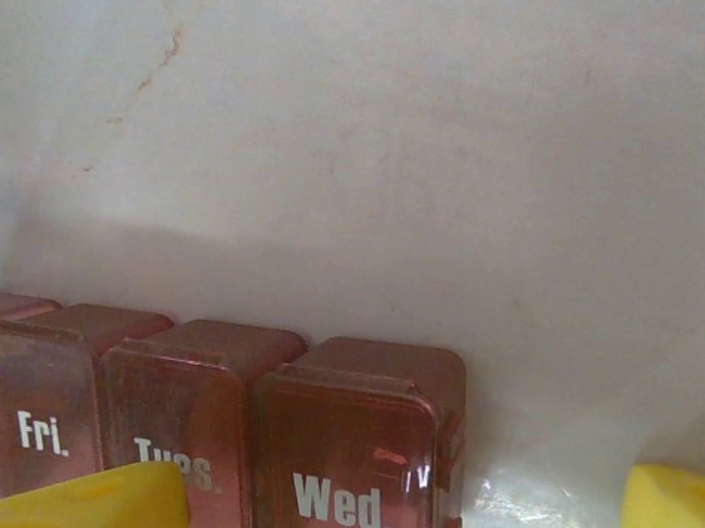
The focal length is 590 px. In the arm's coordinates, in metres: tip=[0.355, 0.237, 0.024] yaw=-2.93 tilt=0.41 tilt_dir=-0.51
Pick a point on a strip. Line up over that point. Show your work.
Strip: at (354, 475)
Going straight down, the gripper lands at: (404, 489)
Offset right in the image ≈ -0.003 m
Offset up in the image ≈ 0.010 m
Image right, in the arm's axes = (cos(yaw), sin(yaw)) = (cos(-2.93), sin(-2.93)) = (-0.978, -0.210)
Image up, in the arm's axes = (-sin(yaw), cos(yaw)) = (0.210, -0.978)
Move = offset right * image right + offset up * image up = -0.003 * (-0.978, -0.210) + 0.010 * (0.210, -0.978) = (0.005, -0.009) m
Target = tip + move = (0.355, 0.237) + (0.005, -0.009) = (0.360, 0.228) m
Distance to move = sqrt(0.005^2 + (-0.009)^2) = 0.010 m
Already lined up (within 0.02 m)? 0.010 < 0.02, so yes
